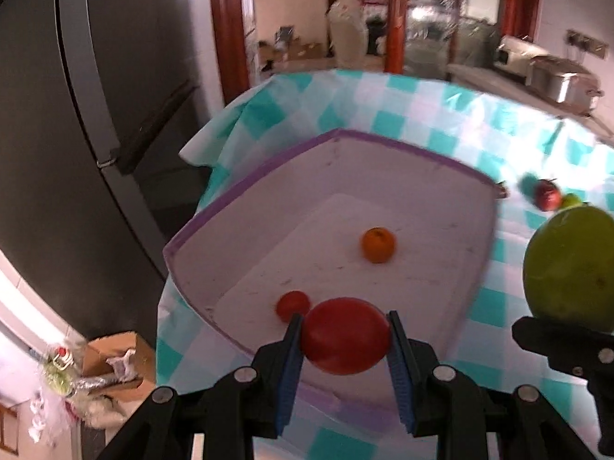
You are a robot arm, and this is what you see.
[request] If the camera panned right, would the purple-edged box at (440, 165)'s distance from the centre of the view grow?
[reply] no
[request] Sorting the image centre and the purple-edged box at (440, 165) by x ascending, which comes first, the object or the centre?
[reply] the centre
